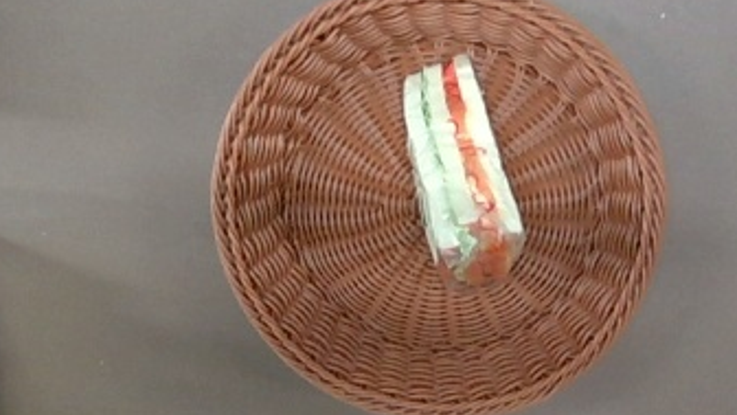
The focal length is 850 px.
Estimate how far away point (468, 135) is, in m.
0.51
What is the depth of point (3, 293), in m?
0.63
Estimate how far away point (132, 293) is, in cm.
63.1
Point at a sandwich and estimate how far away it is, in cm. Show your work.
Location: (463, 167)
Opposite edges: (416, 186), (500, 159)
Span in pixels = √((500 - 416)² + (186 - 159)²) = 88 px
Real span ≈ 5.2 cm
Depth = focal length · real span / span in pixels = 850 · 5.2 / 88 = 50.2 cm
